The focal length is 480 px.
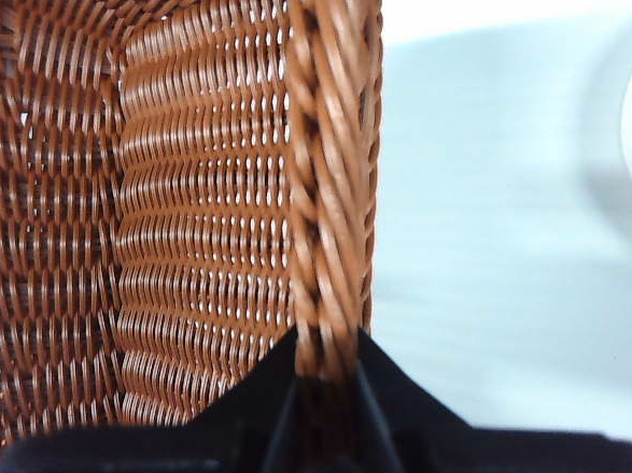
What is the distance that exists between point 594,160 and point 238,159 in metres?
0.215

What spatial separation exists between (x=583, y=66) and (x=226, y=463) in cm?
34.0

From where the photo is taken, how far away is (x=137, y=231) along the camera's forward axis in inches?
10.54

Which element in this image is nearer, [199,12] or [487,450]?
[487,450]

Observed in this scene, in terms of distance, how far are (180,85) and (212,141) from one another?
0.126ft

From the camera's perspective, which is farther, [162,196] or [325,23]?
[162,196]

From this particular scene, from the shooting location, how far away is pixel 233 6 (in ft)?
0.721

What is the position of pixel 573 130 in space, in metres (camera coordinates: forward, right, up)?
(0.303, 0.161, 0.066)

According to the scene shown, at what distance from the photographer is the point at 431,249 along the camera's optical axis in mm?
323

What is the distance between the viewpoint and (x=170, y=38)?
0.814 ft

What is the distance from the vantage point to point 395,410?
9.8cm

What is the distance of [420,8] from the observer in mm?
385

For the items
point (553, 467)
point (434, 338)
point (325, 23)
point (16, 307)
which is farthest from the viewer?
point (434, 338)

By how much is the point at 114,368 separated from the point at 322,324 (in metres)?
0.199

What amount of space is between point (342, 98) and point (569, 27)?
282mm

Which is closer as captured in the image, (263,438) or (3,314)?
(263,438)

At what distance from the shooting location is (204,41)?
0.234 m

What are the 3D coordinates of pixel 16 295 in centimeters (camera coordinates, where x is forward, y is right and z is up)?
(25.6, -15.5, -3.1)

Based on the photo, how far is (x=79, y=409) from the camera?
0.887 ft

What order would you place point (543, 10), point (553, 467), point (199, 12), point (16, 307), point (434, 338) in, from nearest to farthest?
point (553, 467) < point (199, 12) < point (16, 307) < point (434, 338) < point (543, 10)

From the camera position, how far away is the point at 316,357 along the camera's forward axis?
0.406ft

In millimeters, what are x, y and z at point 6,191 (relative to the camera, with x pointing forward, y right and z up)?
(254, -159, 23)

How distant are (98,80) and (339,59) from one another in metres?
0.206
